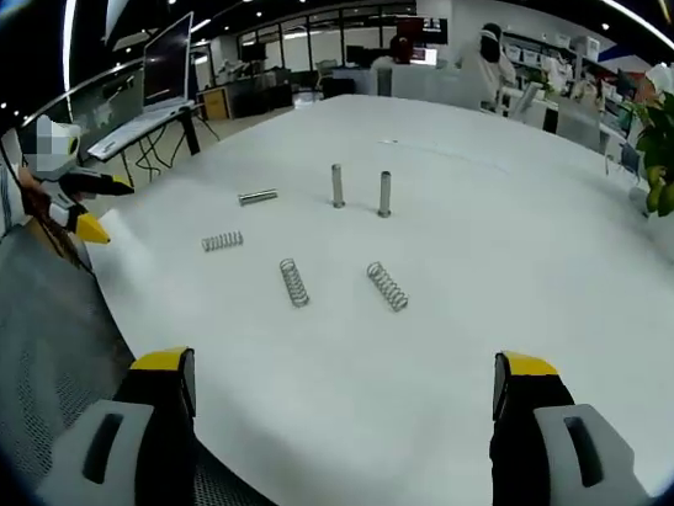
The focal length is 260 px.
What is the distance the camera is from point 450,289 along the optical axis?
0.759 feet

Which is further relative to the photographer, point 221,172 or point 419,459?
point 221,172

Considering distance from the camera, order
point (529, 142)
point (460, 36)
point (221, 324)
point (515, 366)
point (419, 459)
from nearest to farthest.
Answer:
point (515, 366)
point (419, 459)
point (221, 324)
point (529, 142)
point (460, 36)

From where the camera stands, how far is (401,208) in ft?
1.099

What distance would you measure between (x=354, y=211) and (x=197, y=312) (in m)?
0.225

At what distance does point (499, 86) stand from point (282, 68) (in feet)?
14.013

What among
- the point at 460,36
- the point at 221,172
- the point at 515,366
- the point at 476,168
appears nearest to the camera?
the point at 515,366

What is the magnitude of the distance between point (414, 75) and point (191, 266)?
124.3 cm

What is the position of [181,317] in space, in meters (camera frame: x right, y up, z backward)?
(-0.157, -0.066, -0.226)

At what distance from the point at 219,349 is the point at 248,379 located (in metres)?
0.041

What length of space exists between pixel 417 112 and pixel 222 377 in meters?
0.890

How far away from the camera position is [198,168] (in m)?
0.524

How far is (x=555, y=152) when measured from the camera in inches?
20.84

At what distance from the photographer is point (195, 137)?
695mm

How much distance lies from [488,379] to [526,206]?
0.976ft

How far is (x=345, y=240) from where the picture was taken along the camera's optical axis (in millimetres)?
295

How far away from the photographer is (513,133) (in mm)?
623

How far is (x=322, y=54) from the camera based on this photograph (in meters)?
4.376

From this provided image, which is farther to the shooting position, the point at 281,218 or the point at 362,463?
the point at 281,218

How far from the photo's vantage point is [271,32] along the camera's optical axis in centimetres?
409.6

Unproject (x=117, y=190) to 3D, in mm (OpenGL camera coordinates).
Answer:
(-347, 94, -296)

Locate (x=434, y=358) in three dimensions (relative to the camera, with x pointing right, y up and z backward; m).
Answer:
(0.076, -0.084, -0.183)

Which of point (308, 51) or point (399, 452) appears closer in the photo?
point (399, 452)
